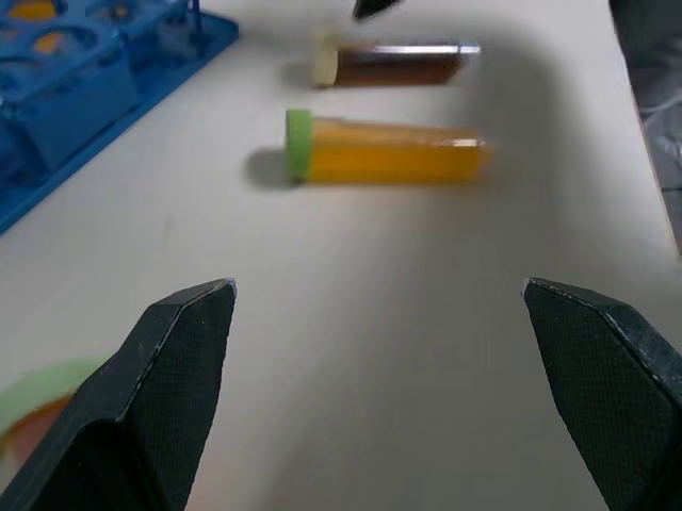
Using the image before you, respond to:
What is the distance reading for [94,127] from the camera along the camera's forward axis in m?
0.214

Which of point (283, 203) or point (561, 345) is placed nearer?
point (561, 345)

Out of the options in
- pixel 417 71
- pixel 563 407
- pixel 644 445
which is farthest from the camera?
pixel 417 71

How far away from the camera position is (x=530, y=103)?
0.297 meters

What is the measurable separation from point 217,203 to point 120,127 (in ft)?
0.257

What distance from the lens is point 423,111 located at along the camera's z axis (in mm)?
276

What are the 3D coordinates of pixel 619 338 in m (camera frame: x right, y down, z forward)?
(0.045, 0.013, 0.067)

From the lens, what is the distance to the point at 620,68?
353 millimetres

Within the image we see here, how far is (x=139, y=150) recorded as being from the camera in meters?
0.225

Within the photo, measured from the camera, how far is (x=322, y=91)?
27.9 centimetres

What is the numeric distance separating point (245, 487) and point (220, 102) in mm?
216

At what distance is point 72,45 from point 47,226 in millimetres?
90

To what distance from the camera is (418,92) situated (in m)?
0.290

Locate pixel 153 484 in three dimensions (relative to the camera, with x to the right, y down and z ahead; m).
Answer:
(-0.027, 0.034, 0.061)

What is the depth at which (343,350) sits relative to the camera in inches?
6.41

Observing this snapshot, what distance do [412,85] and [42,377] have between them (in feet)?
0.881

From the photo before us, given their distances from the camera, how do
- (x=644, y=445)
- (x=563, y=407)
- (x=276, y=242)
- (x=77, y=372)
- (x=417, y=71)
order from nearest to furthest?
1. (x=644, y=445)
2. (x=563, y=407)
3. (x=77, y=372)
4. (x=276, y=242)
5. (x=417, y=71)

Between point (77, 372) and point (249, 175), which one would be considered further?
point (249, 175)

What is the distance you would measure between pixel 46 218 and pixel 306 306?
127mm

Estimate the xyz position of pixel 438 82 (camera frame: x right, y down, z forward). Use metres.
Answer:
(0.071, -0.125, 0.301)

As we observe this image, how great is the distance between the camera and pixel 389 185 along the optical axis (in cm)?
22.7

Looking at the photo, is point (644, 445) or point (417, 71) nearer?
point (644, 445)
